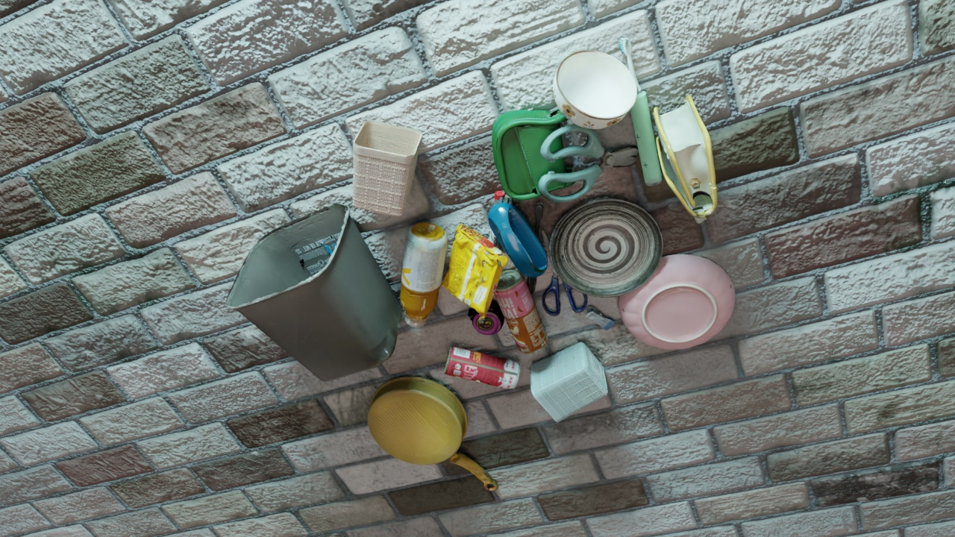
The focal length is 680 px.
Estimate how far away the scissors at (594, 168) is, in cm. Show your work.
Opposite edges: (551, 200), (634, 147)
Actual size across the line of sight: about 14.4 cm
Size in the image = sqrt((634 - 551)^2 + (200 - 147)^2) = 98 px
Distance from the camera = focal length * actual size / size in the image = 680 * 14.4 / 98 = 99.9 cm
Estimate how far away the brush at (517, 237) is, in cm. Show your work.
Opposite edges: (495, 200), (541, 275)
Actual size across the line of sight: about 13.7 cm
Size in the image = sqrt((541 - 495)^2 + (275 - 200)^2) = 88 px
Distance from the camera = focal length * actual size / size in the image = 680 * 13.7 / 88 = 105.9 cm
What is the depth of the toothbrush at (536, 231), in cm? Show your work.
Opposite edges: (539, 201), (530, 293)
Actual size across the line of sight: about 15.3 cm
Size in the image = sqrt((539 - 530)^2 + (293 - 201)^2) = 92 px
Distance from the camera = focal length * actual size / size in the image = 680 * 15.3 / 92 = 113.1 cm
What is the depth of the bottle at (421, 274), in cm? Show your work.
Opposite edges: (429, 222), (414, 326)
Actual size across the line of sight: about 17.6 cm
Size in the image = sqrt((429 - 414)^2 + (326 - 222)^2) = 105 px
Distance from the camera = focal length * actual size / size in the image = 680 * 17.6 / 105 = 114.0 cm
